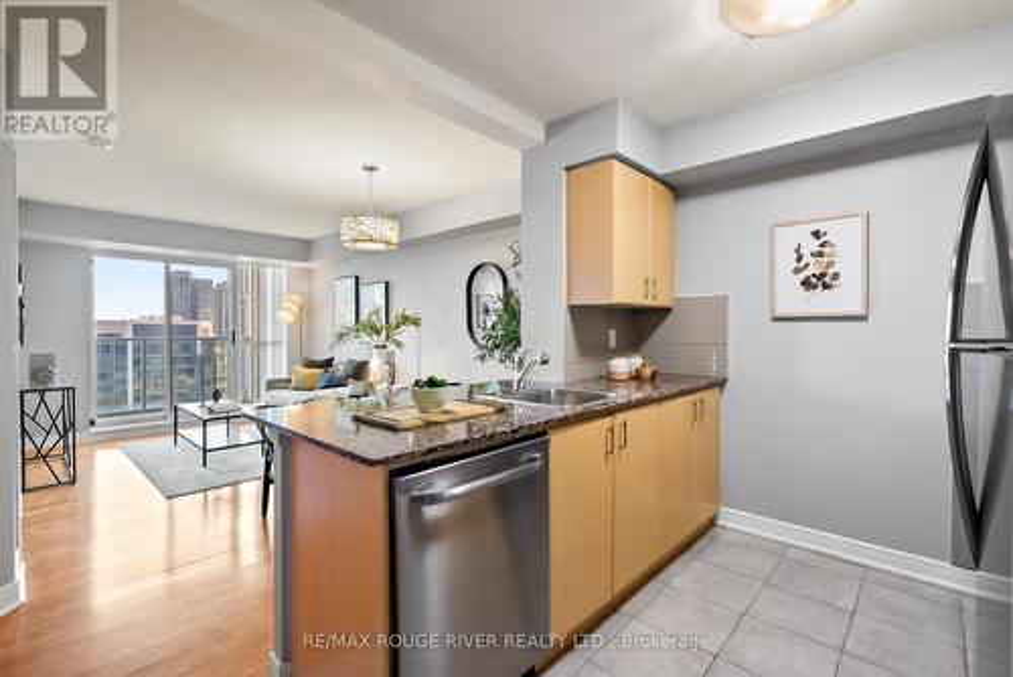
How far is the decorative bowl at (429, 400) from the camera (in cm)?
160.9
